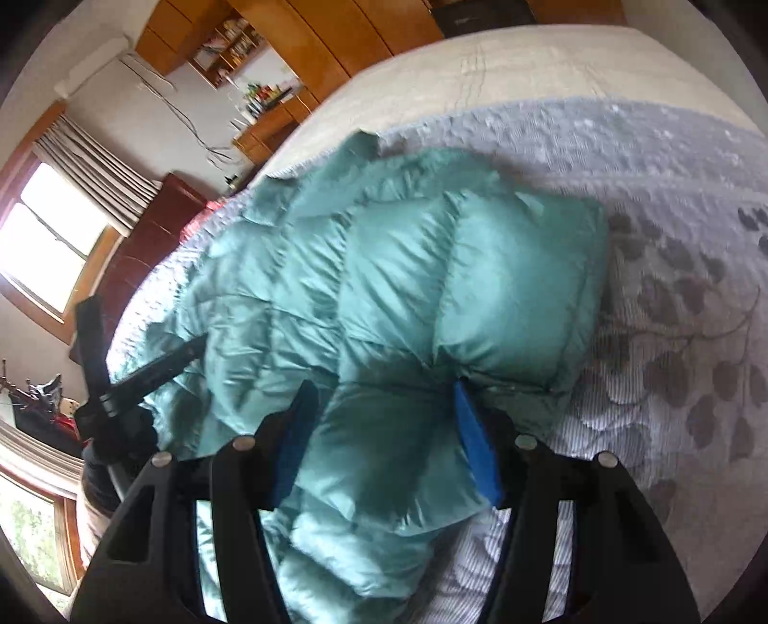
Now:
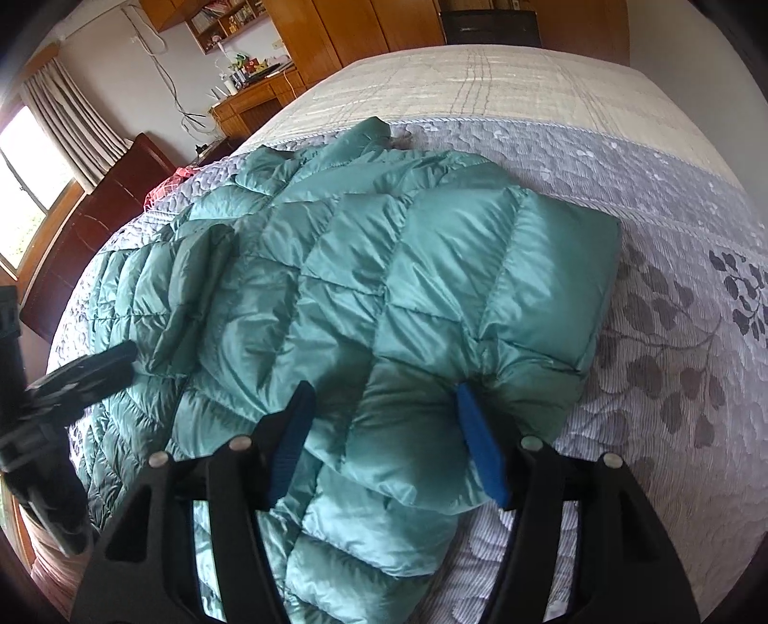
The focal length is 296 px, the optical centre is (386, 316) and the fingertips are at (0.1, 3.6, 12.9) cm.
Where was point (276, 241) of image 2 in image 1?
[252, 277]
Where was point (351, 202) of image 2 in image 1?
[299, 232]
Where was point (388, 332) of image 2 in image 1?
[349, 360]
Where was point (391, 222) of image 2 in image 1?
[334, 250]
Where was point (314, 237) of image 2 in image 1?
[277, 271]
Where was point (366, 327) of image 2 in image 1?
[329, 356]
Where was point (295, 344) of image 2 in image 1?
[271, 371]
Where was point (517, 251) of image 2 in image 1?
[458, 268]
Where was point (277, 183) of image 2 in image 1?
[278, 212]
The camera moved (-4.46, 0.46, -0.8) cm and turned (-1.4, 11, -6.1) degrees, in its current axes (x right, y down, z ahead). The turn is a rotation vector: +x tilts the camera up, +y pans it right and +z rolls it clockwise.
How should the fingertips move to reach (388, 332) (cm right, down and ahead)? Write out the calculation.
Match in image 1: (349, 360)
Lens distortion: small
With the camera's turn undone = (349, 360) rotated by (1.4, -11, 6.1) degrees = (285, 347)
Shift in x = 285 - 388 = -103 px
Pixels from centre = 285 - 386 = -101 px
Depth = (focal length · move right - pixels from centre · move ahead) / shift = (296 · (-4.46) - (-101) · (-0.8)) / (-103) = (-1320.16 - 80.8) / (-103) = -1400.96 / (-103) = 13.6 cm
Right of the camera = (x - centre x) · depth / focal length = (388 - 386) · 13.6 / 296 = 0.1 cm
Down from the camera = (y - centre y) · depth / focal length = (332 - 316) · 13.6 / 296 = 0.7 cm
From the fingertips = (right, down, depth) - fingertips = (0.1, 0.7, 13.6) - (0.1, 3.6, 12.9) = (0.0, -2.9, 0.7) cm
Would closing now pinch that exact spot? no
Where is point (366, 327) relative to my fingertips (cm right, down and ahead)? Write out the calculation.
Match in image 1: (329, 356)
Lens distortion: small
With the camera's turn undone = (329, 356) rotated by (1.4, -11, 6.1) degrees = (263, 341)
Shift in x = 263 - 366 = -103 px
Pixels from centre = 263 - 386 = -123 px
Depth = (focal length · move right - pixels from centre · move ahead) / shift = (296 · (-4.46) - (-123) · (-0.8)) / (-103) = (-1320.16 - 98.4) / (-103) = -1418.56 / (-103) = 13.8 cm
Right of the camera = (x - centre x) · depth / focal length = (366 - 386) · 13.8 / 296 = -0.9 cm
Down from the camera = (y - centre y) · depth / focal length = (327 - 316) · 13.8 / 296 = 0.5 cm
From the fingertips = (right, down, depth) - fingertips = (-0.9, 0.5, 13.8) - (0.1, 3.6, 12.9) = (-1.0, -3.1, 0.9) cm
Would closing now pinch that exact spot? no
